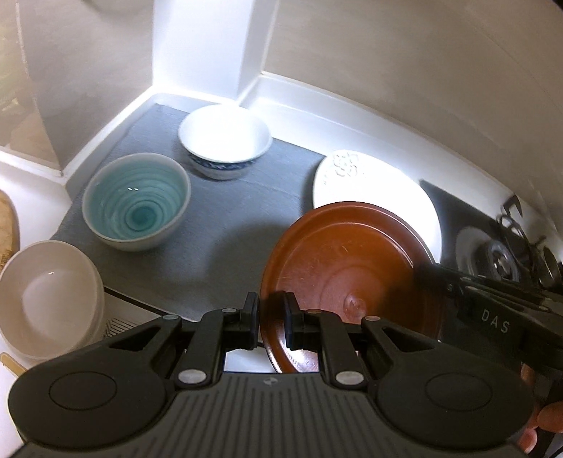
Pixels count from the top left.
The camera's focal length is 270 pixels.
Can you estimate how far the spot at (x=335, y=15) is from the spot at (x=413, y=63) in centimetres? 16.3 centimeters
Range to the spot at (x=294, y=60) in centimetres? 43.6 centimeters
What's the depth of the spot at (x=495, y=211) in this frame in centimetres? 52.4 centimeters
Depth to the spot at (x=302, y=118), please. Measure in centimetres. 48.7 centimeters
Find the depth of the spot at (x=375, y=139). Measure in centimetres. 50.8 centimeters
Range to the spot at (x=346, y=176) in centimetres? 40.1 centimeters
